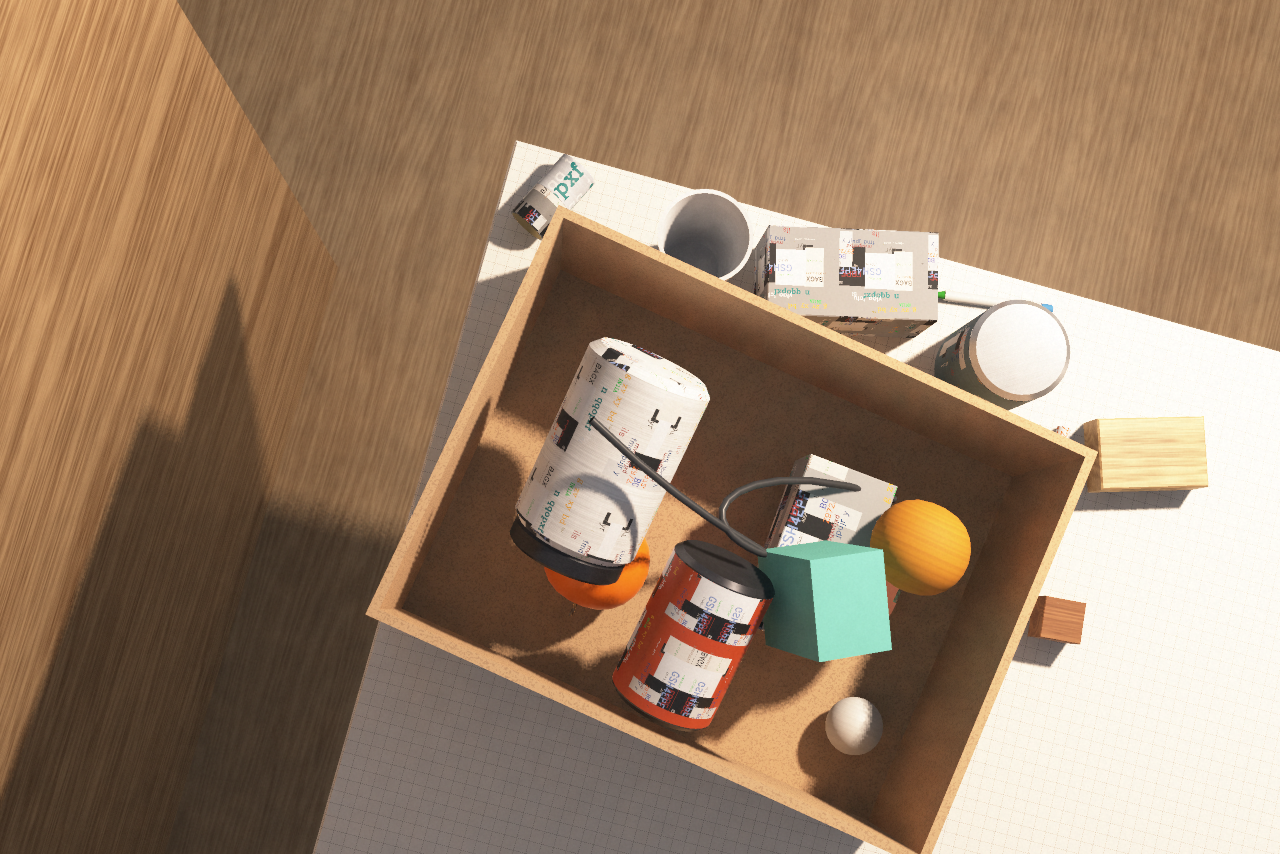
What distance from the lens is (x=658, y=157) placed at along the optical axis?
2.122m

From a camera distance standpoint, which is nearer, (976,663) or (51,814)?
(976,663)

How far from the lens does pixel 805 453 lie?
4.028ft

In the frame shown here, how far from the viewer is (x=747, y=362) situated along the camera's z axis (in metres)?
1.233

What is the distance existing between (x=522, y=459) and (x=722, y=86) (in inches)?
41.83

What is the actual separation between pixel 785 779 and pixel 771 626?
0.176 metres

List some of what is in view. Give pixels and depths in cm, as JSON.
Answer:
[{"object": "ball", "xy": [854, 726], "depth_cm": 116.5}, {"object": "cup", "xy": [707, 232], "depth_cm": 121.1}]

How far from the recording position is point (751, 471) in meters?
1.224

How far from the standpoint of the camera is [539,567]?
1.205 meters

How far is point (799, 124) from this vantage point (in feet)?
7.018

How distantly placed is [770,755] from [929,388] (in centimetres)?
31.6

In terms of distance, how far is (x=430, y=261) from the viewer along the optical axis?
6.848ft

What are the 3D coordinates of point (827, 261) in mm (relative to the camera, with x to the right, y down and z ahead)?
(138, -122, 1170)

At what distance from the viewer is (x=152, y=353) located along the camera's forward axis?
52.77 inches

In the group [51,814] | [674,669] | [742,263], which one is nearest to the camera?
[674,669]

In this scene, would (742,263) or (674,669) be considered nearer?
(674,669)

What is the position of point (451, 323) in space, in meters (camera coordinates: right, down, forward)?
(-0.247, -0.136, 2.080)

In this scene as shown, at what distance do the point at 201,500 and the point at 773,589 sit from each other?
81.9 cm
